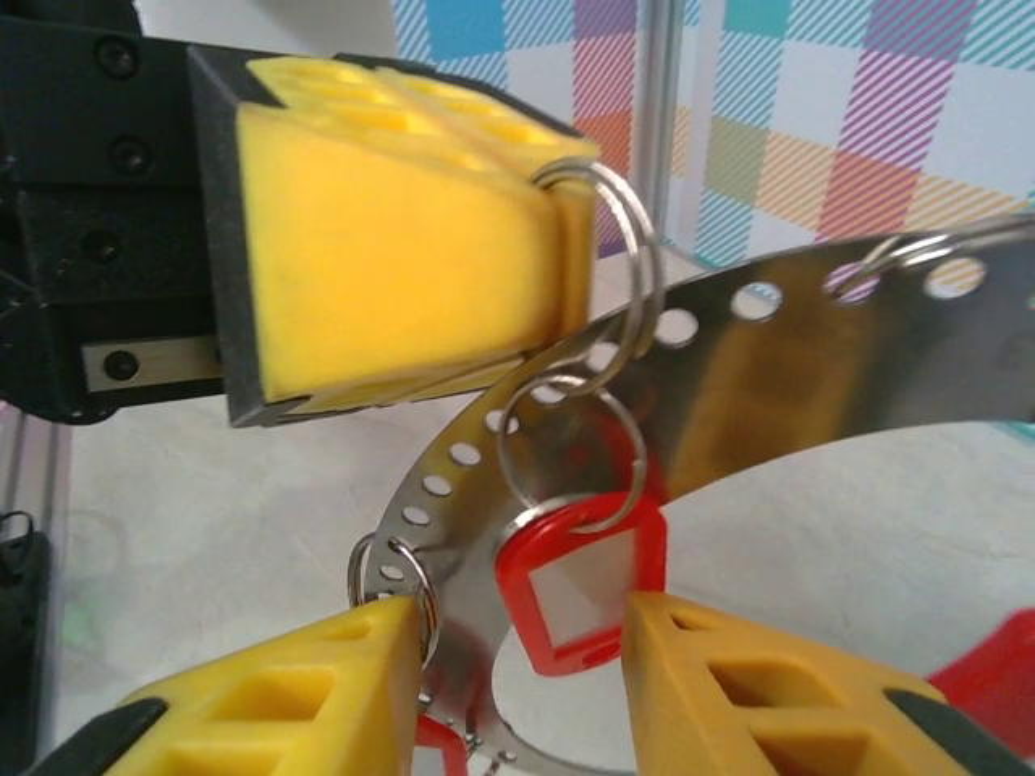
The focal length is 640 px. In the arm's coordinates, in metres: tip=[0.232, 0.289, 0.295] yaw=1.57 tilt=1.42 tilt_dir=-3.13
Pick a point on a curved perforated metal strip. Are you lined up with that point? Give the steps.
Curved perforated metal strip: pixel (777, 346)
Spot straight below the gripper: (520, 629)
Offset right in the picture ≈ 0.029 m
Offset up in the picture ≈ 0.002 m
Picture right, in the arm's axes = (cos(yaw), sin(yaw)) = (cos(1.57), sin(1.57)) = (0.001, 1.000)
Picture up, in the arm's axes = (-sin(yaw), cos(yaw)) = (-1.000, 0.001)
Move = offset right · picture right + offset up · picture up = 0.029 · (0.001, 1.000) + 0.002 · (-1.000, 0.001) = (-0.002, 0.029) m
Target = tip + move = (0.232, 0.289) + (-0.002, 0.029) = (0.230, 0.318) m
Length of the move = √((-0.002)² + 0.029²) = 0.029 m
Lined up (within 0.02 m)? 0.029 ≥ 0.02, so no
